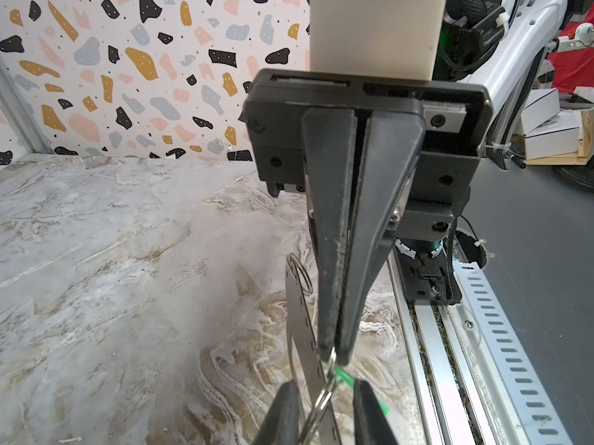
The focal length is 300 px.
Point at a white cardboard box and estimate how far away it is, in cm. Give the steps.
Position in the image: (554, 139)
Opposite edges: (549, 120), (555, 154)
Size in pixels = √((555 − 549)² + (154 − 120)²) = 35 px
Actual size ≈ 7.1 cm
Distance = focal length × actual size ÷ size in pixels = 300 × 7.1 ÷ 35 = 60.9 cm
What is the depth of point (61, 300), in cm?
35.5
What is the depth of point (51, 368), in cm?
29.5
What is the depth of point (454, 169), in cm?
13.5
